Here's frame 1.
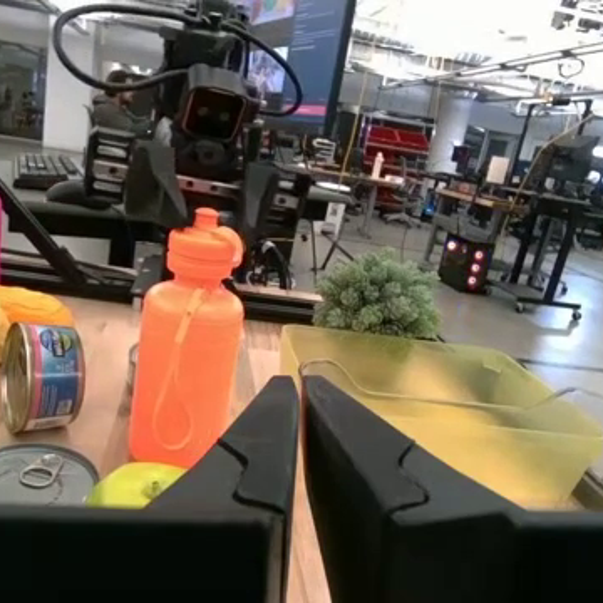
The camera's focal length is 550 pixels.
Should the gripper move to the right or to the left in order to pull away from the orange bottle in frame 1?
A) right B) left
A
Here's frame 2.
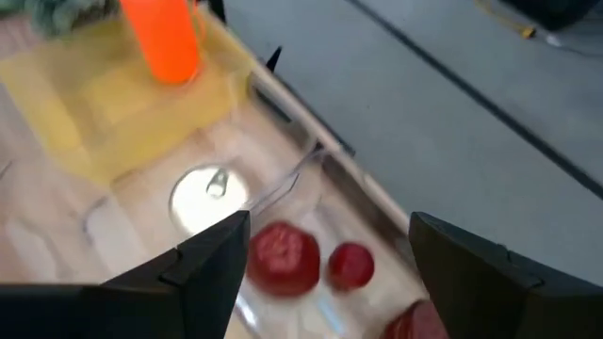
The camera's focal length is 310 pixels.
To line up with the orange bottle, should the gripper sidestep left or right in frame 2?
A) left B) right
A
